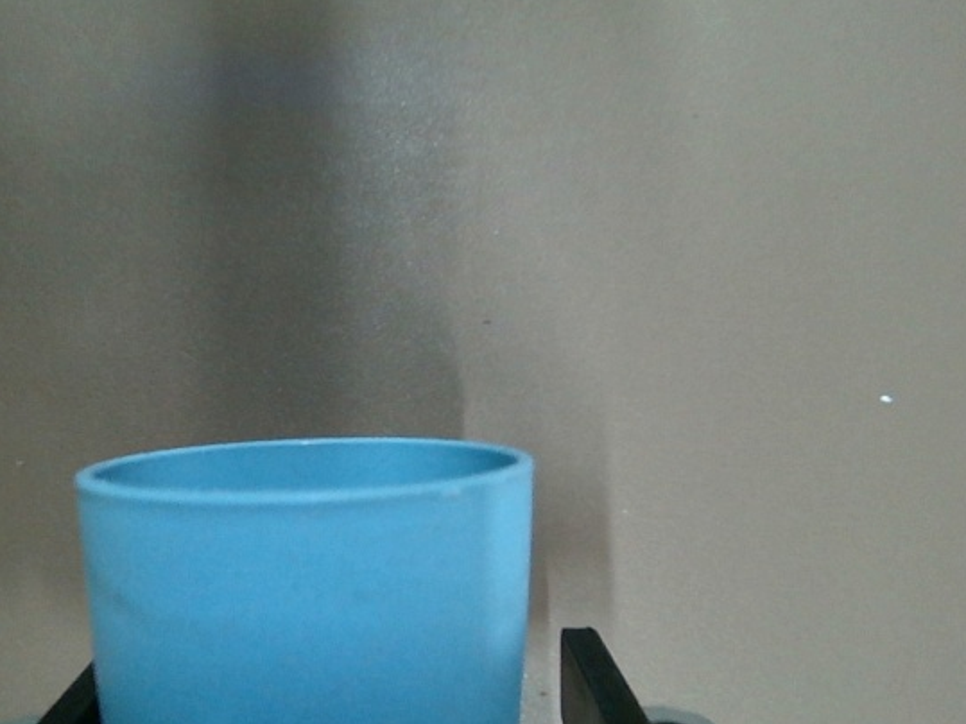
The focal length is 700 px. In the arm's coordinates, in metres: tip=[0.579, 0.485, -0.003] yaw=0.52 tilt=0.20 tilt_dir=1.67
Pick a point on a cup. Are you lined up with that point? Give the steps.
Cup: at (303, 633)
Going straight down, the gripper lands at: (358, 653)
Error right in the picture ~ -0.009 m
Error up in the picture ~ 0.023 m
Picture right, in the arm's axes = (cos(yaw), sin(yaw)) = (cos(0.52), sin(0.52)) = (0.868, 0.497)
Picture up, in the arm's axes = (-sin(yaw), cos(yaw)) = (-0.497, 0.868)
Move = error right * picture right + error up * picture up = -0.009 * (0.868, 0.497) + 0.023 * (-0.497, 0.868) = (-0.019, 0.015) m
Goal = tip + move = (0.579, 0.485) + (-0.019, 0.015) = (0.560, 0.500) m
Distance to move = sqrt((-0.019)**2 + 0.015**2) = 0.024 m
Lined up (within 0.02 m)? 0.024 >= 0.02, so no
